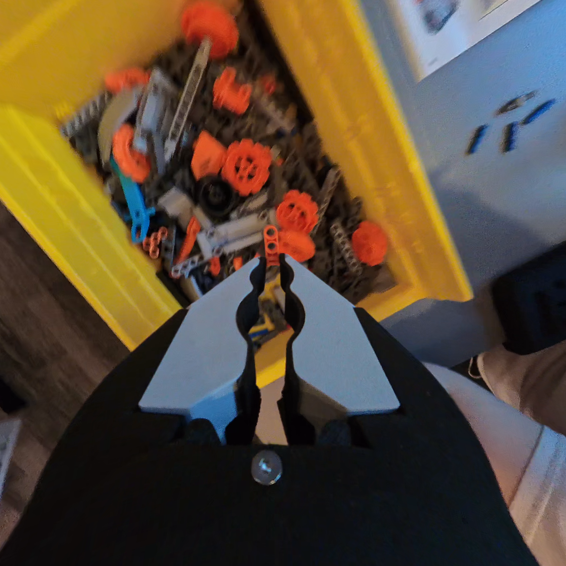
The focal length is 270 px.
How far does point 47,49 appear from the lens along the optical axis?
156 mm

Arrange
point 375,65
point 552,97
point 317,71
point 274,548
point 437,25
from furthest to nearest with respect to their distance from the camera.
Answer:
point 552,97 > point 437,25 > point 317,71 > point 375,65 > point 274,548

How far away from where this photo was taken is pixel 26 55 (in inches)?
5.99

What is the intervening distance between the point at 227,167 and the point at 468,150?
22.5 cm

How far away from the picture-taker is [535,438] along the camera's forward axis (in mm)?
216

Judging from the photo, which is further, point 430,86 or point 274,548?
point 430,86

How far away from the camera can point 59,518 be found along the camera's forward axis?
1.81 inches

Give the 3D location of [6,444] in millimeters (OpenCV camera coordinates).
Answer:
(-890, 518, 825)

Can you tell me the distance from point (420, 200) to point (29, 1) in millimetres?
238

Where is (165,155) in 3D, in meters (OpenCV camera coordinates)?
(-0.094, -0.101, 0.207)

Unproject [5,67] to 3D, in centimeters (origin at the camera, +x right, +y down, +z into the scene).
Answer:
(-16.4, -12.8, 15.1)

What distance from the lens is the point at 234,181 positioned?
22.1cm

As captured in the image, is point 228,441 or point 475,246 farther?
point 475,246

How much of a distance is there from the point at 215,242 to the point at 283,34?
16.2cm

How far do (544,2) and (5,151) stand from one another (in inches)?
16.52

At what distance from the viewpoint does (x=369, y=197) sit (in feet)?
0.705

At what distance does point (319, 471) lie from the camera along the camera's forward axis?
5.0 centimetres

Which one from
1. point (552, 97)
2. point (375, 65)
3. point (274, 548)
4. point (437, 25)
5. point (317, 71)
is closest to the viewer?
point (274, 548)

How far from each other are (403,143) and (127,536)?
18.9 cm

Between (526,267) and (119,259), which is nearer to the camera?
(119,259)

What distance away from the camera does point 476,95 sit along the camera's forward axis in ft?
0.793

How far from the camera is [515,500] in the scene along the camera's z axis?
0.657 feet

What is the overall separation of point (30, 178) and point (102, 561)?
213 mm
